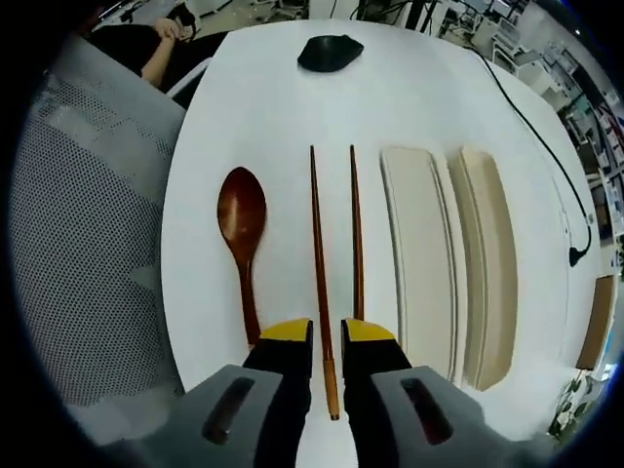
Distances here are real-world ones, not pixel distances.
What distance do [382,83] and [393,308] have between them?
24.4cm

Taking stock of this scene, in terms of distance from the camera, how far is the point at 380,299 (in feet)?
0.466

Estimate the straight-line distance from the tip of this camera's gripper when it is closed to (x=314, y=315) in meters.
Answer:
0.022

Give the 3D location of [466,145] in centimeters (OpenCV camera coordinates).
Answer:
(16.6, -9.4, 18.3)

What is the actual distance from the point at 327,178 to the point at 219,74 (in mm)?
229

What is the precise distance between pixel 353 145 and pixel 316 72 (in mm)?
123

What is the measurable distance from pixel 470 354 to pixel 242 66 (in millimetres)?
426

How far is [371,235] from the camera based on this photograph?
15.3cm

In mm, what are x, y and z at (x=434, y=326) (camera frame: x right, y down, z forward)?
(90, 81, 136)

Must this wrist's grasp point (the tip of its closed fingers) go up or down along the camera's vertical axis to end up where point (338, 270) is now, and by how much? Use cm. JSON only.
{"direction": "up", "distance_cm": 2.4}

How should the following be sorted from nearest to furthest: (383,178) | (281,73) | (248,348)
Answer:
(248,348) < (383,178) < (281,73)

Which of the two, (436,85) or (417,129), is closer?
(417,129)

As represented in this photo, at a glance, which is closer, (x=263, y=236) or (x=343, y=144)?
(x=263, y=236)

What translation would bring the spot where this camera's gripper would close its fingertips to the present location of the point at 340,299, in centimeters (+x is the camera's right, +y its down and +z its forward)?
(0.1, -0.3, 1.4)

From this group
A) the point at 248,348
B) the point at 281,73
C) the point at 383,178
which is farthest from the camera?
the point at 281,73

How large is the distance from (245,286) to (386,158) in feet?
0.510

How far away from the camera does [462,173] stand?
6.30 inches

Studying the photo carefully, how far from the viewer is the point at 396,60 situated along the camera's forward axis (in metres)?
0.218

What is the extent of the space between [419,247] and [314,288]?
0.088m

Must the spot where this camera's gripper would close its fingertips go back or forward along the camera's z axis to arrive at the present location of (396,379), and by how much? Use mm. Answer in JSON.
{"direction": "back", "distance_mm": 76}

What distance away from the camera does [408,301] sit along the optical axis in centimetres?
14.1

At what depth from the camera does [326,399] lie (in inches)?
4.75

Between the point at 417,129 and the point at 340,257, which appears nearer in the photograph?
the point at 340,257

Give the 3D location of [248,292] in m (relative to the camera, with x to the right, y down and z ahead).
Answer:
(-0.054, 0.047, 0.134)

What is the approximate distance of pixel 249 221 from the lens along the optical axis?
13.9 centimetres

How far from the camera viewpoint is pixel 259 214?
143 millimetres

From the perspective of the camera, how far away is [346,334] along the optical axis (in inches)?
3.48
